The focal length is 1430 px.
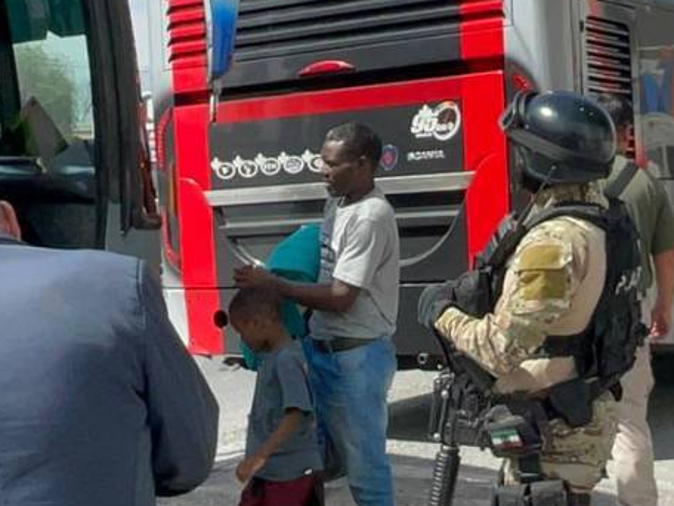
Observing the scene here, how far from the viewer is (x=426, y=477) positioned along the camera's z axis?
7.31m

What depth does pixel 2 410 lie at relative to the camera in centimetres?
219

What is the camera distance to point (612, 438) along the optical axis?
3.75m

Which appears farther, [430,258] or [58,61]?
[430,258]

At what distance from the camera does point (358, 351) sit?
199 inches

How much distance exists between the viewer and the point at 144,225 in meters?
5.35

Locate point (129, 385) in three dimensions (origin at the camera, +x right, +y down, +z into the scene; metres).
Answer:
(-0.33, 0.21, 2.31)

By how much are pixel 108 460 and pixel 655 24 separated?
654 cm

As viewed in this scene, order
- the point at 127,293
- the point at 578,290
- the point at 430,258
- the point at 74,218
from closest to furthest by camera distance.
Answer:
1. the point at 127,293
2. the point at 578,290
3. the point at 74,218
4. the point at 430,258

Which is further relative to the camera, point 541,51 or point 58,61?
point 541,51

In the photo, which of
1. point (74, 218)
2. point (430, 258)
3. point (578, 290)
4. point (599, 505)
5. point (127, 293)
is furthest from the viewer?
point (430, 258)

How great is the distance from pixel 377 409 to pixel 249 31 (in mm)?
3802

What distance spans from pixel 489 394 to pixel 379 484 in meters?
1.50

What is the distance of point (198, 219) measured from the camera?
884cm

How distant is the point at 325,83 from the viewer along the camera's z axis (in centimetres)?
814

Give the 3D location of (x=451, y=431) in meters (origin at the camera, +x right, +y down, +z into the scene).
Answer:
(0.32, 0.50, 3.97)

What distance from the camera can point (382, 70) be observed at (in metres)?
7.88

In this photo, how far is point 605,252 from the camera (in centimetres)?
359

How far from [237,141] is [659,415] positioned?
3164mm

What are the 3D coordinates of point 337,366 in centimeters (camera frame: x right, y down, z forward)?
(0, 40, 508)

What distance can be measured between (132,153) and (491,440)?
7.19 ft

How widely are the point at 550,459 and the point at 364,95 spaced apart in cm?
451
